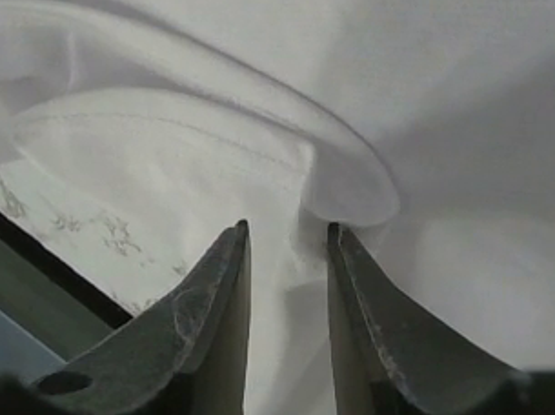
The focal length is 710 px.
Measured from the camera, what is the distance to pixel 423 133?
5.74 inches

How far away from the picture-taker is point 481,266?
6.66 inches

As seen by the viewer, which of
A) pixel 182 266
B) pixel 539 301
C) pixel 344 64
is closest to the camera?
pixel 344 64

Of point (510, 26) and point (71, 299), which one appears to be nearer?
point (510, 26)

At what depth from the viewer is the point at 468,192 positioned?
5.98 inches

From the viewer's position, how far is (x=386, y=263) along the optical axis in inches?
7.42

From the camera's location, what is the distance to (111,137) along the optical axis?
0.194m

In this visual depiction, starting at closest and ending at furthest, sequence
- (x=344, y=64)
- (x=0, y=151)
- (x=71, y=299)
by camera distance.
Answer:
(x=344, y=64) → (x=0, y=151) → (x=71, y=299)

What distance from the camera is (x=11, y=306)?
1.441 feet

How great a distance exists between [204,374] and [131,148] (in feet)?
0.365

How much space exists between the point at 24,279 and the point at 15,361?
0.200 metres

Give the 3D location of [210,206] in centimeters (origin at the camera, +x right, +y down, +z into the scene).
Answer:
(-1.8, -0.1, 19.7)

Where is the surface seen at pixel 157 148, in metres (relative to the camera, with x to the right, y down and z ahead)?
(-0.032, -0.016, 0.189)

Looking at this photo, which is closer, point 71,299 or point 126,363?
point 126,363

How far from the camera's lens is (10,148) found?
0.711 ft

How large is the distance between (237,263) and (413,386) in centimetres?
6.0

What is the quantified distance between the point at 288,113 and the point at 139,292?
17.6cm

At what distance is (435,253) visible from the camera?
175 millimetres

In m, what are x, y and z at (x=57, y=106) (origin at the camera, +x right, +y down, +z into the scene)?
(-0.059, -0.027, 0.191)

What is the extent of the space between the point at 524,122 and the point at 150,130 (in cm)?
9.6

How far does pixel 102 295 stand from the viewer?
1.144ft
